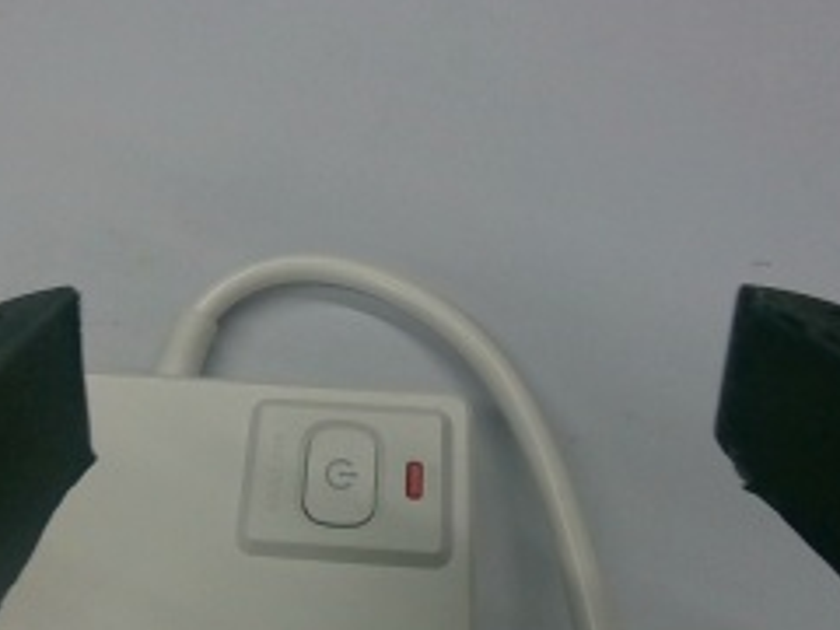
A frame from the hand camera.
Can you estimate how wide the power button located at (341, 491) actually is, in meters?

0.013 m

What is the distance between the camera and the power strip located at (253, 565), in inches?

5.2 in

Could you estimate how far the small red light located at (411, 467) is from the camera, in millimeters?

138 mm

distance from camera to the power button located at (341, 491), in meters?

0.137 m

